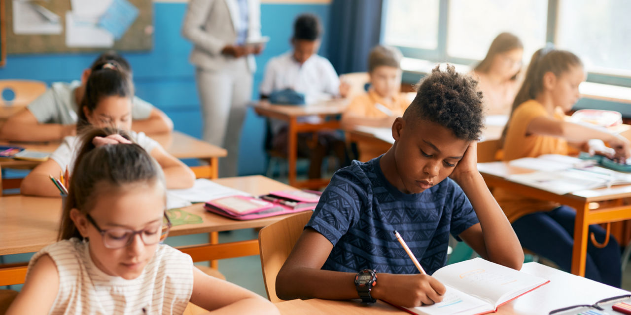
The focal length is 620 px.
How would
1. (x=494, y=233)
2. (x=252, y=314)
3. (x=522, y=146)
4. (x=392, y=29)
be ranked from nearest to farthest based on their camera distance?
1. (x=252, y=314)
2. (x=494, y=233)
3. (x=522, y=146)
4. (x=392, y=29)

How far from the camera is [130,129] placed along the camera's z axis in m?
2.40

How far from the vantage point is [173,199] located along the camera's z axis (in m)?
2.02

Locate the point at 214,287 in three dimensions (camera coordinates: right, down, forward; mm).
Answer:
(-190, 244, 1164)

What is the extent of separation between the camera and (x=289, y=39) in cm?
527

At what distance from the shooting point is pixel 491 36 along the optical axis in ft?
15.9

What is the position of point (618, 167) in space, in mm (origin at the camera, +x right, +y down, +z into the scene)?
(1263, 40, 2572)

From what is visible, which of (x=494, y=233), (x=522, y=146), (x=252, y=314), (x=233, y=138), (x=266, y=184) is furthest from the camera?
(x=233, y=138)

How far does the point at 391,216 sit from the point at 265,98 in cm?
334

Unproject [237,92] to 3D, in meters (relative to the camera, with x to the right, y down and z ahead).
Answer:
(-0.57, -0.48, 4.51)

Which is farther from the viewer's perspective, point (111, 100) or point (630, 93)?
point (630, 93)

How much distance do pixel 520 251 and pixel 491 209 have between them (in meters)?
0.12

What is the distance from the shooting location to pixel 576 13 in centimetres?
415

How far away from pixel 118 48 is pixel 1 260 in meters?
2.14

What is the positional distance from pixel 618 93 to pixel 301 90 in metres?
2.22

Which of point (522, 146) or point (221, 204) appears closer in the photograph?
point (221, 204)

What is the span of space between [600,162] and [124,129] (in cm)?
197

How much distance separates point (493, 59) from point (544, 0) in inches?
36.5

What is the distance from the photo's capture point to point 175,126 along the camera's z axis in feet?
16.9

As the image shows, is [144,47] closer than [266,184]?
No

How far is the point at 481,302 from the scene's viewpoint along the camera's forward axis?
118 cm

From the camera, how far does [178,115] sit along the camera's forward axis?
5141 mm

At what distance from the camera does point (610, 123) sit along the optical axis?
343 centimetres
